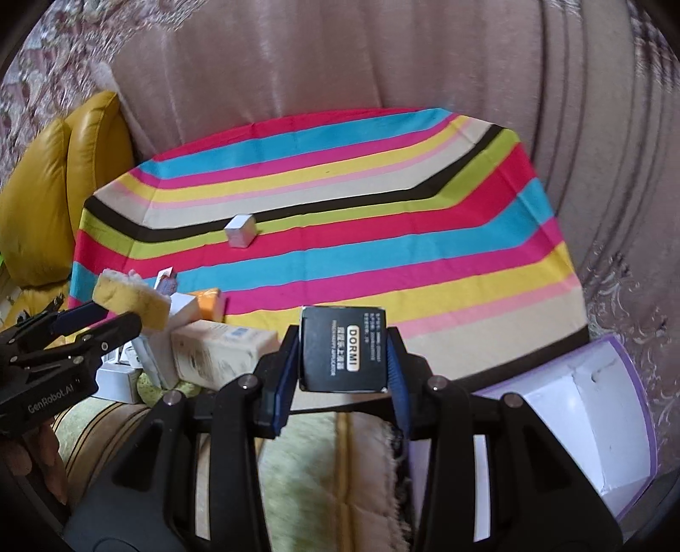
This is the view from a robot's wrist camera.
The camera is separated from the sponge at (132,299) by 15 cm.
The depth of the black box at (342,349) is 11 cm.
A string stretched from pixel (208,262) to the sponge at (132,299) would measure 25 cm.
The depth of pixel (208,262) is 39 cm.
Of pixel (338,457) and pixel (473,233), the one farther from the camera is pixel (473,233).
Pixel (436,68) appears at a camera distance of 47 cm.
